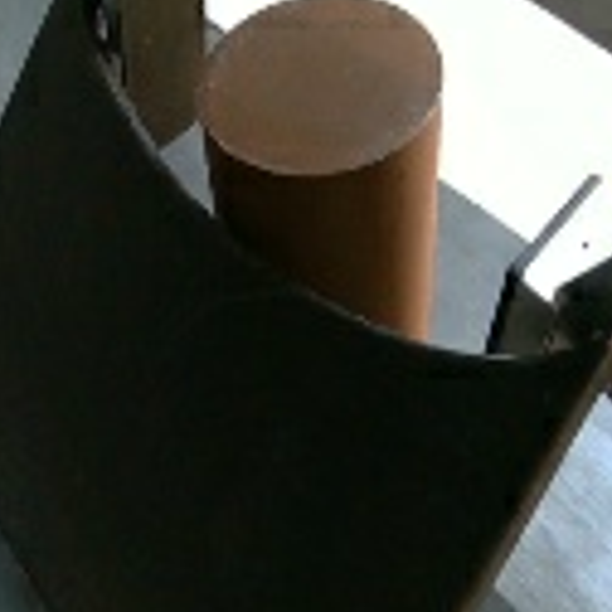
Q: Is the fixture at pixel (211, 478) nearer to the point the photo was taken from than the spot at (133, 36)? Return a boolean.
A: True
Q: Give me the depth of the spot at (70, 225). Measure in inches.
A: 5.5 inches
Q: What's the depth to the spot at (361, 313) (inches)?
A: 5.0 inches
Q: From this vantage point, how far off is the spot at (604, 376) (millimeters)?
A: 93 millimeters
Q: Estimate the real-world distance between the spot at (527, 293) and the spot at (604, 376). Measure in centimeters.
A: 1.5 centimeters
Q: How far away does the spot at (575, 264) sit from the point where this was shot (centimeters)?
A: 10.4 centimeters
